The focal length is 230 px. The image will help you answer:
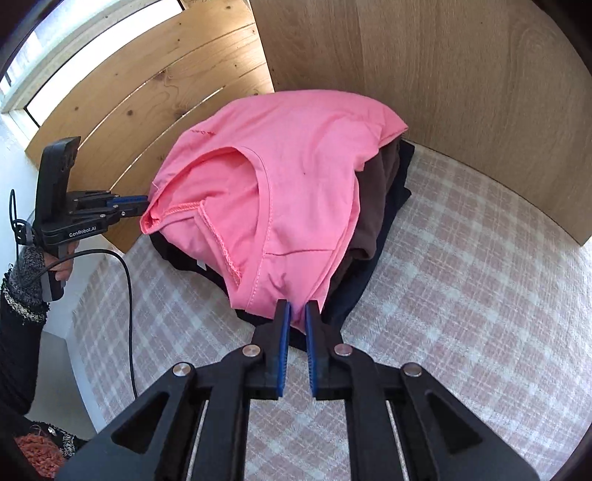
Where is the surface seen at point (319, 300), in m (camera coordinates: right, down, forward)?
(0.012, 0.028, 0.119)

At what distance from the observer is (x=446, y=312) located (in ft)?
0.528

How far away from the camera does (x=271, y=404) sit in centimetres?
16.4

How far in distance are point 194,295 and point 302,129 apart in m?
0.202

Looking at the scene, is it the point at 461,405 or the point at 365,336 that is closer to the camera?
the point at 461,405

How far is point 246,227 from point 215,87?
307 millimetres

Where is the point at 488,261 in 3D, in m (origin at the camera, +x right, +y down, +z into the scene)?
(0.189, 0.014, 0.165)

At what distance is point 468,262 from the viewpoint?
0.172 m

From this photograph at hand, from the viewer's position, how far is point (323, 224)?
0.399 ft

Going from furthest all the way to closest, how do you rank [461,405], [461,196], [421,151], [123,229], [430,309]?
1. [123,229]
2. [421,151]
3. [461,196]
4. [430,309]
5. [461,405]

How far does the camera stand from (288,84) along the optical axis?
12.24 inches

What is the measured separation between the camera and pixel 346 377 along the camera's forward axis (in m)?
0.065

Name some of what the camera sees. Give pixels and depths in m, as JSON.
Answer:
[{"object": "checked pink-and-white cover", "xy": [463, 281], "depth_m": 0.167}]

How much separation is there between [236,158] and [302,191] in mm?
73

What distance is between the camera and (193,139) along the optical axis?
21.1 cm

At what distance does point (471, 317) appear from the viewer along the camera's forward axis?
0.151 m

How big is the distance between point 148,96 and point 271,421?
1.413ft

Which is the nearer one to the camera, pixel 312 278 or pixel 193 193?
pixel 312 278
